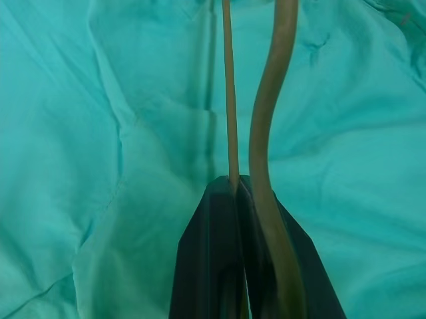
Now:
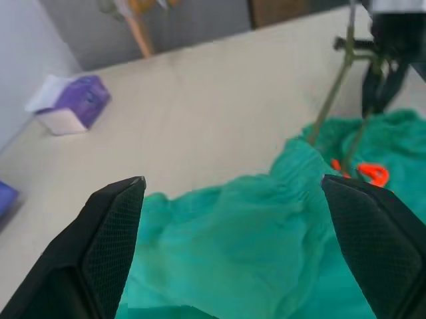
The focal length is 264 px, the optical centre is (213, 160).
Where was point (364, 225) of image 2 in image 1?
on the gripper
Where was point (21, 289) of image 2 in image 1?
on the gripper
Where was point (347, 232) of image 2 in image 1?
on the gripper
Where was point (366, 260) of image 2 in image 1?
on the gripper
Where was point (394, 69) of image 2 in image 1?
out of view
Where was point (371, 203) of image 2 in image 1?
on the gripper
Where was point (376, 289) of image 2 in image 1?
on the gripper
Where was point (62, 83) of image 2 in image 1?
out of view
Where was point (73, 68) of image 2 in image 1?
out of view
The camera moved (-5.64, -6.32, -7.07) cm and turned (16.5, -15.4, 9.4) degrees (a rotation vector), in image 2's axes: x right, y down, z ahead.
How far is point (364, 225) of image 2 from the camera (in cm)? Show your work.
Same point in image 1: it moves with the camera, so can't triangulate
Depth by eye ≈ 7.6 cm
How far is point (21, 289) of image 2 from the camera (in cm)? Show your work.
Same point in image 1: it moves with the camera, so can't triangulate
Depth by eye ≈ 5.4 cm
